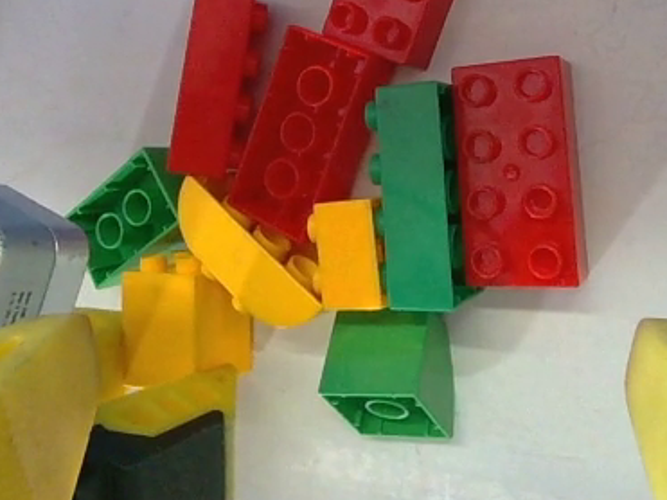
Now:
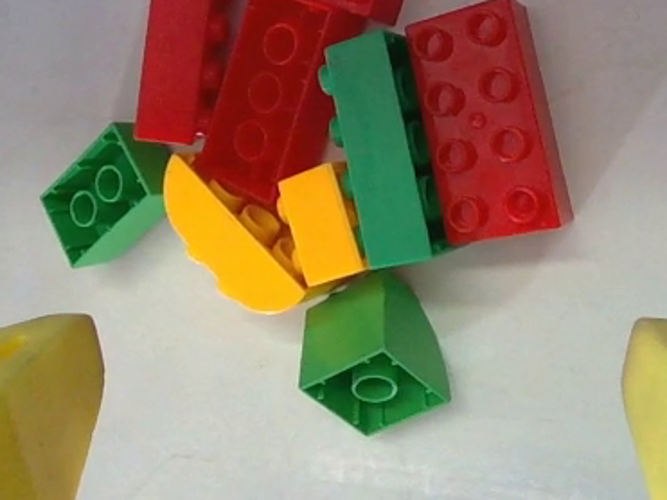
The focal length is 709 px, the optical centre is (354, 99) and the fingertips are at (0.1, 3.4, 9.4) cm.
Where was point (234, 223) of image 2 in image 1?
[259, 250]
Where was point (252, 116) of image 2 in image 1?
[284, 154]
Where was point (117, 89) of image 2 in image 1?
[143, 112]
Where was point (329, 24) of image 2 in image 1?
[365, 70]
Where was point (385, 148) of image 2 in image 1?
[421, 194]
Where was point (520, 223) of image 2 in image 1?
[541, 278]
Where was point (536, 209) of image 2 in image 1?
[558, 267]
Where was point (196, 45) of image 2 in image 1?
[232, 80]
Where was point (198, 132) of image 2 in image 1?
[230, 167]
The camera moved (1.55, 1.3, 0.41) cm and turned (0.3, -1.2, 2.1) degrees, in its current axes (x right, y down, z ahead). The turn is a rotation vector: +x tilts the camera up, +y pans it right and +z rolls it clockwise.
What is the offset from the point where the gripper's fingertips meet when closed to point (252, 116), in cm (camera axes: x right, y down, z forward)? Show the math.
Match in image 1: (284, 154)
Lens distortion: small
Corrected for the turn = (284, 154) rotated by (-0.3, 1.2, -2.1) degrees = (301, 160)
Shift in x = 301 - 252 = 49 px
Pixels from centre = 301 - 354 = -53 px
Depth = (focal length * move right - pixels from centre * move ahead) / shift = (709 * 1.55 - (-53) * 0.41) / 49 = (1098.95 - (-21.73)) / 49 = 1120.68 / 49 = 22.9 cm
Right of the camera = (x - centre x) * depth / focal length = (252 - 354) * 22.9 / 709 = -3.3 cm
Down from the camera = (y - centre y) * depth / focal length = (116 - 99) * 22.9 / 709 = 0.5 cm
From the fingertips = (right, down, depth) - fingertips = (-3.3, 0.5, 22.9) - (0.1, 3.4, 9.4) = (-3.4, -2.9, 13.5) cm
Between the fingers? no
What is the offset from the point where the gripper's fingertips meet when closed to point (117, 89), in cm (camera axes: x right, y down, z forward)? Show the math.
Match in image 1: (143, 112)
Lens distortion: small
Corrected for the turn = (143, 112) rotated by (-0.3, 1.2, -2.1) degrees = (160, 123)
Shift in x = 160 - 117 = 43 px
Pixels from centre = 160 - 354 = -194 px
Depth = (focal length * move right - pixels from centre * move ahead) / shift = (709 * 1.55 - (-194) * 0.41) / 43 = (1098.95 - (-79.54)) / 43 = 1178.49 / 43 = 27.4 cm
Right of the camera = (x - centre x) * depth / focal length = (117 - 354) * 27.4 / 709 = -9.2 cm
Down from the camera = (y - centre y) * depth / focal length = (89 - 99) * 27.4 / 709 = -0.4 cm
From the fingertips = (right, down, depth) - fingertips = (-9.2, -0.4, 27.4) - (0.1, 3.4, 9.4) = (-9.3, -3.8, 18.0) cm
Between the fingers? no
